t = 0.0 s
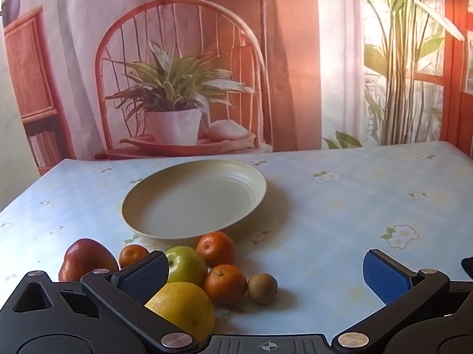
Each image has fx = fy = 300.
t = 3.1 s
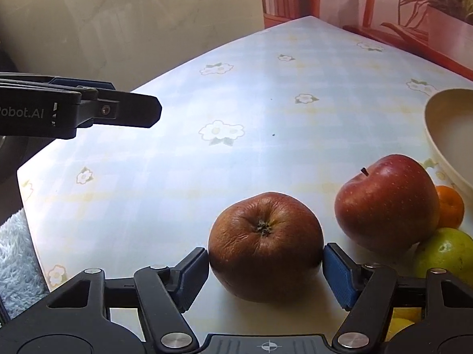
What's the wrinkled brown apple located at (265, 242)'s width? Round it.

0.05 metres.

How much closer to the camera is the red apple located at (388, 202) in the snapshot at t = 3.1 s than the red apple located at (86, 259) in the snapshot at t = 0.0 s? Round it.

0.07 metres.

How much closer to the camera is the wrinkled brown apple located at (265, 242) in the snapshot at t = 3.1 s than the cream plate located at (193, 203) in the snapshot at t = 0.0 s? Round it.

0.28 metres.

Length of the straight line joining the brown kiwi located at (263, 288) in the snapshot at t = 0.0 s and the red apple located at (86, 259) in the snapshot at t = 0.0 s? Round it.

0.16 metres.

